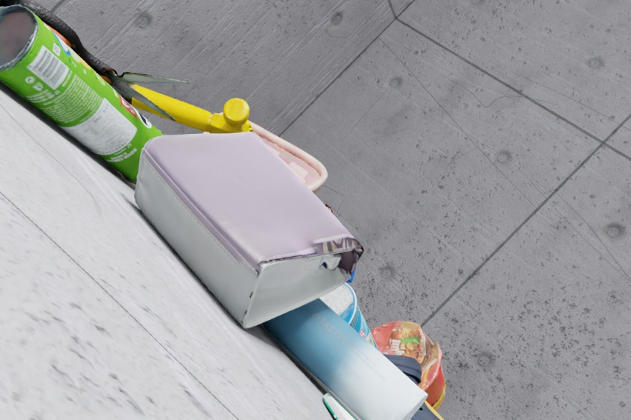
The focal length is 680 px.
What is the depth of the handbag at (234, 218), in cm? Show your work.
Edge pixels: (163, 135), (314, 300)
Actual size ≈ 22.0 cm
Apparent size = √((314 - 163)² + (300 - 135)²) = 224 px
Depth = focal length · actual size / apparent size = 680 · 22.0 / 224 = 66.8 cm
